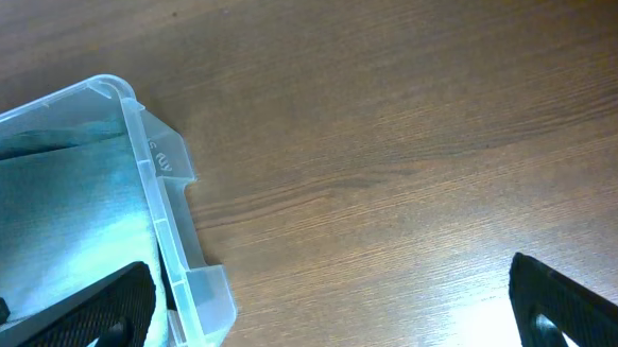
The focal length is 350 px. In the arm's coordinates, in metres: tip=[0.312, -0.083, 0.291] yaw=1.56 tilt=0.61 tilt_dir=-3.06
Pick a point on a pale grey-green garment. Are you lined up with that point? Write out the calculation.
Pale grey-green garment: pixel (66, 220)
Going straight down, the gripper lands at: (335, 233)
Error right in the picture ≈ -0.290 m
Error up in the picture ≈ 0.012 m
Picture right, in the arm's axes = (cos(yaw), sin(yaw)) = (cos(1.56), sin(1.56)) = (0.011, 1.000)
Picture up, in the arm's axes = (-sin(yaw), cos(yaw)) = (-1.000, 0.011)
Move = error right * picture right + error up * picture up = -0.290 * (0.011, 1.000) + 0.012 * (-1.000, 0.011) = (-0.015, -0.290) m
New position = tip + move = (0.312, -0.083) + (-0.015, -0.290) = (0.297, -0.373) m
Distance to move = sqrt((-0.015)^2 + (-0.290)^2) = 0.290 m
Lined up (within 0.02 m)? 0.290 >= 0.02, so no
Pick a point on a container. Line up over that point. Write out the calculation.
Container: pixel (99, 98)
Going straight down, the gripper lands at: (335, 233)
Error right in the picture ≈ -0.214 m
Error up in the picture ≈ 0.125 m
Picture right, in the arm's axes = (cos(yaw), sin(yaw)) = (cos(1.56), sin(1.56)) = (0.011, 1.000)
Picture up, in the arm's axes = (-sin(yaw), cos(yaw)) = (-1.000, 0.011)
Move = error right * picture right + error up * picture up = -0.214 * (0.011, 1.000) + 0.125 * (-1.000, 0.011) = (-0.127, -0.213) m
New position = tip + move = (0.312, -0.083) + (-0.127, -0.213) = (0.185, -0.296) m
Distance to move = sqrt((-0.127)^2 + (-0.213)^2) = 0.248 m
Lined up to begin with (within 0.02 m)? 0.248 >= 0.02, so no
